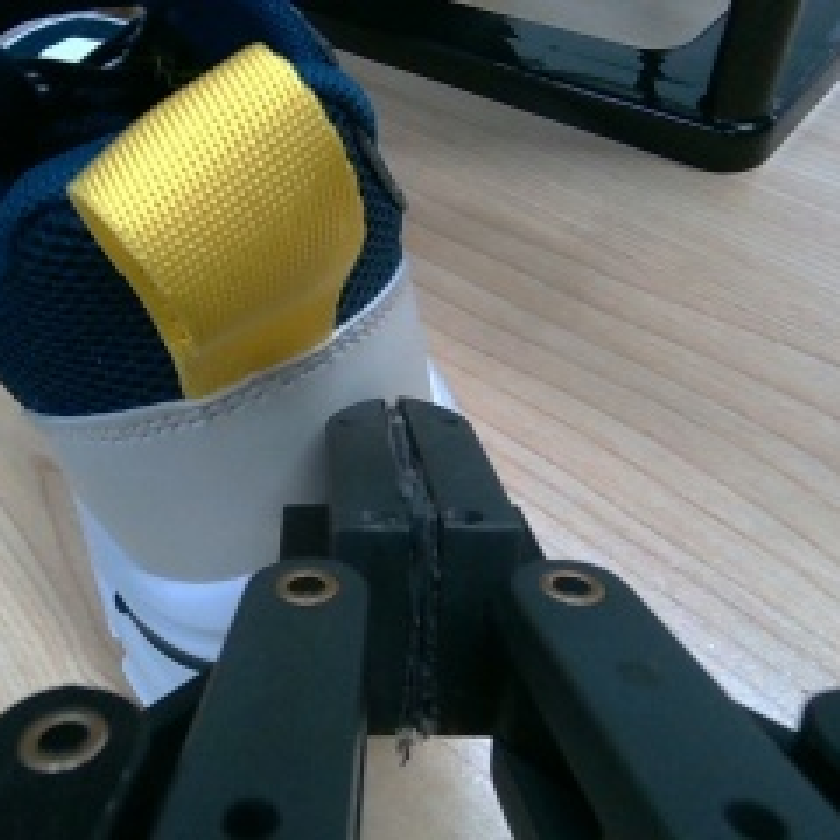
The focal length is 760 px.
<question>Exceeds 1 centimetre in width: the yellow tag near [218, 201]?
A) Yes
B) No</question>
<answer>A</answer>
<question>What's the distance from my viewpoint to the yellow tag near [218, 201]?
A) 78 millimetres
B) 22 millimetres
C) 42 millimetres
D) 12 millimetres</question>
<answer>A</answer>
